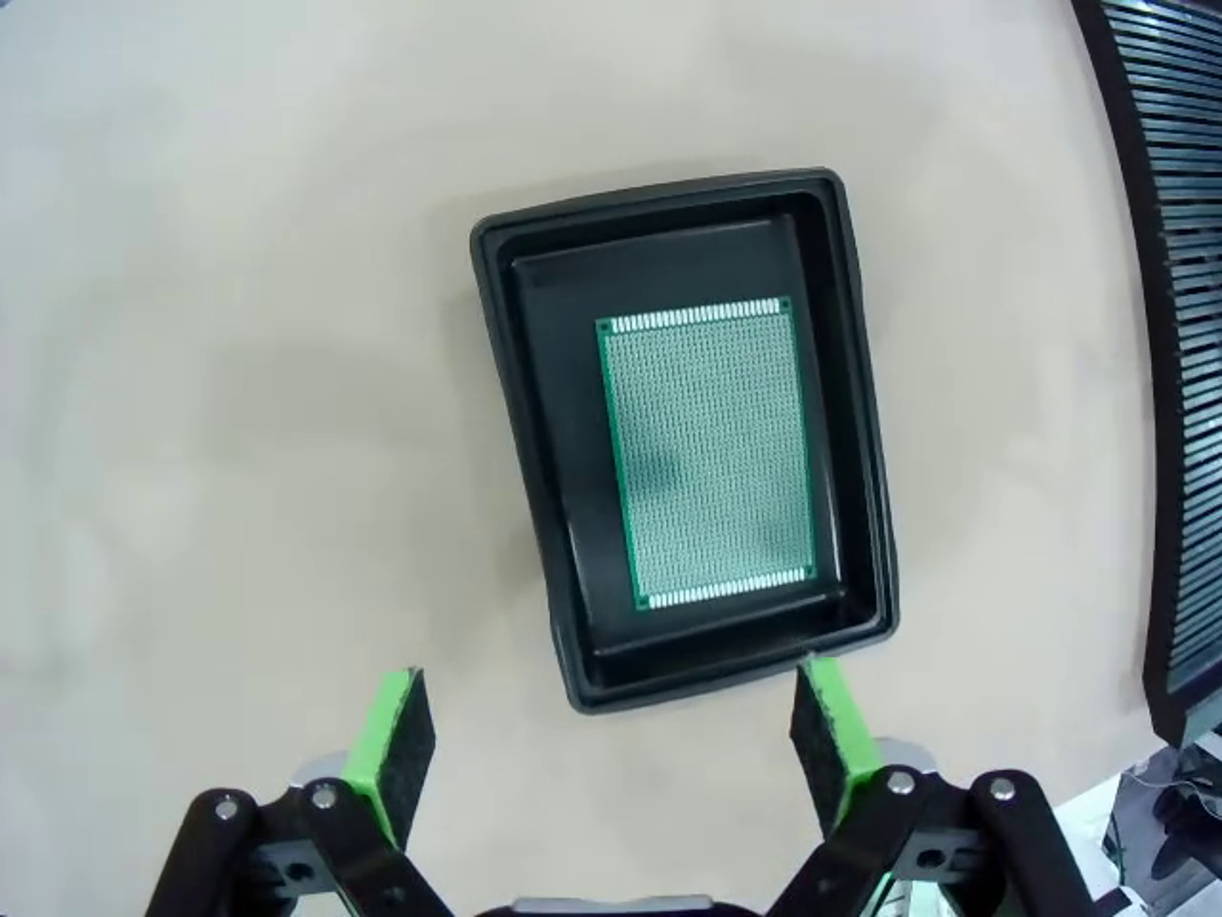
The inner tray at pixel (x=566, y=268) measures 13cm across.
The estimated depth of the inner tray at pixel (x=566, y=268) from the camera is 26cm.
